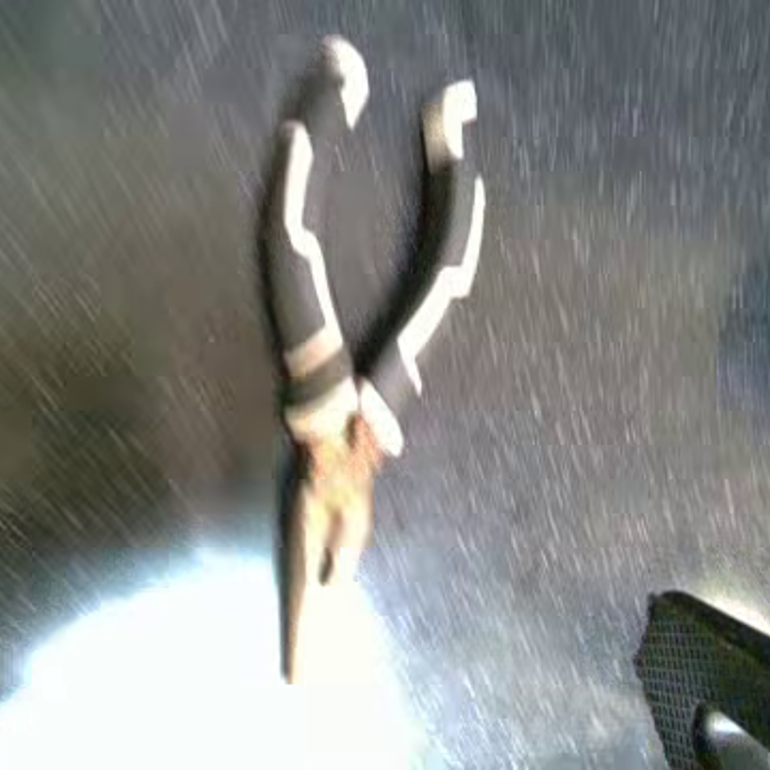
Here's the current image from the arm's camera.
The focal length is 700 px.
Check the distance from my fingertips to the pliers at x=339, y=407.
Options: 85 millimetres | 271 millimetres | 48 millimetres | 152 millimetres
85 millimetres
